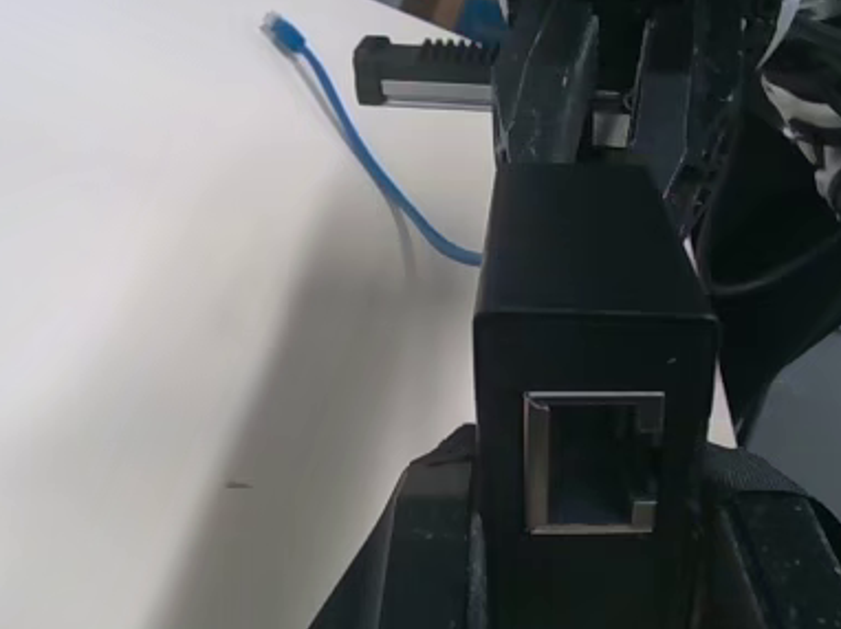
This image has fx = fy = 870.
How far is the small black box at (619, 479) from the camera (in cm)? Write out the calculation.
True size ≈ 1.9 cm
Edges: (481, 479), (696, 479)
Apparent size = 696 - 481 = 215 px
Depth = focal length × true size / apparent size = 870 × 1.9 / 215 = 7.7 cm
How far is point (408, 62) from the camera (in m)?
0.207
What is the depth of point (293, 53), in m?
0.459
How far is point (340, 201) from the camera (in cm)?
35.9
